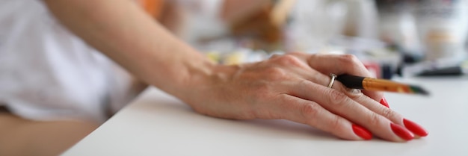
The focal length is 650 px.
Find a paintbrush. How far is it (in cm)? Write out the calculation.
Location: (379, 84)
Opposite edges: (336, 78), (428, 92)
Size in the image = √((428 - 336)² + (92 - 78)²) = 93 px
Real size ≈ 6.8 cm
Distance from the camera = focal length × real size / size in the image = 650 × 6.8 / 93 = 47.5 cm
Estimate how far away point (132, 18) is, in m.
0.60
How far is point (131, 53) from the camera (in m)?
0.59
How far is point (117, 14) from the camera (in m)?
0.59
